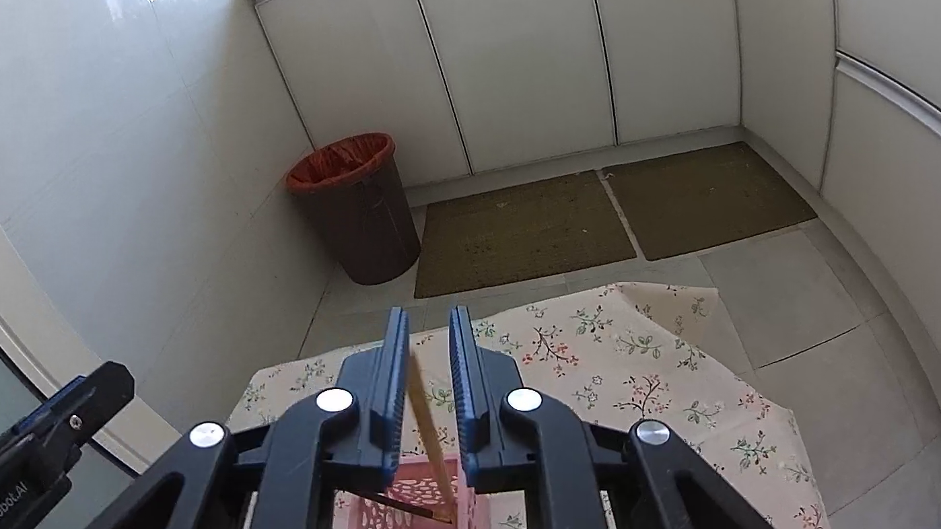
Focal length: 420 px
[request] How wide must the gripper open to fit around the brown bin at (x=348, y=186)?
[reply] 22.4 centimeters
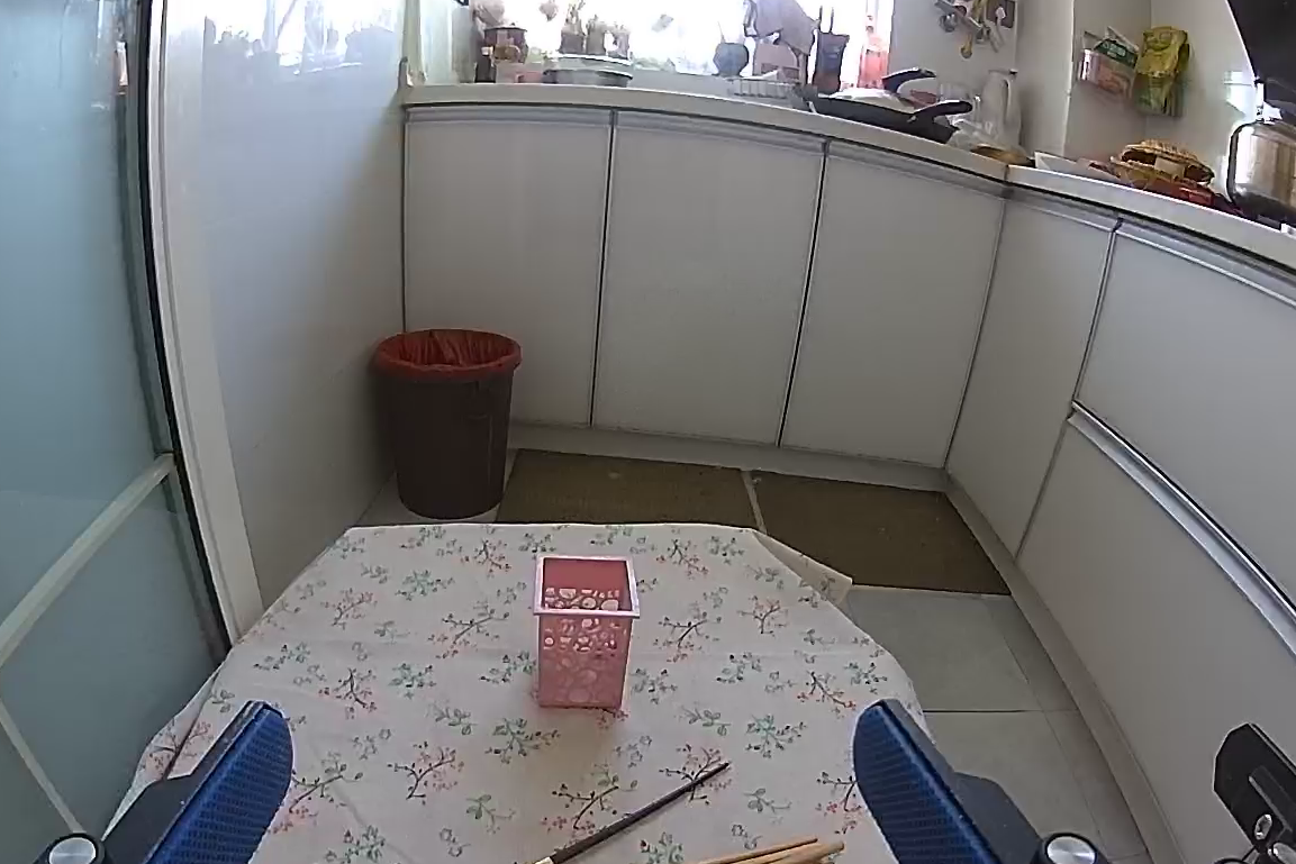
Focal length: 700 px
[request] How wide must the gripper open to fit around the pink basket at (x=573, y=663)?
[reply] 6.7 centimeters
